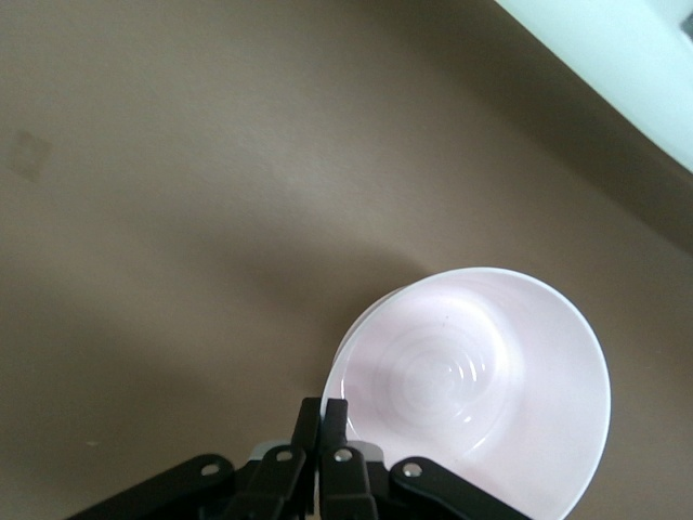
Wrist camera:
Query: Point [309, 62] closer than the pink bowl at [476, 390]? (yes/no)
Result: no
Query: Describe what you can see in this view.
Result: A black gripper is holding the rim of a pale, glossy, open container above a plain brownish surface, with part of a pale, curved-edged object in the top right corner.
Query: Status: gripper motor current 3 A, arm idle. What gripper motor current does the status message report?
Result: 3 A
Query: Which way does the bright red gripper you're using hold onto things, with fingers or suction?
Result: The gripper is black, not red, and it has fingers.
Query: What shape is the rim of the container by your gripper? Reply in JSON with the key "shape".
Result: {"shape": "round"}
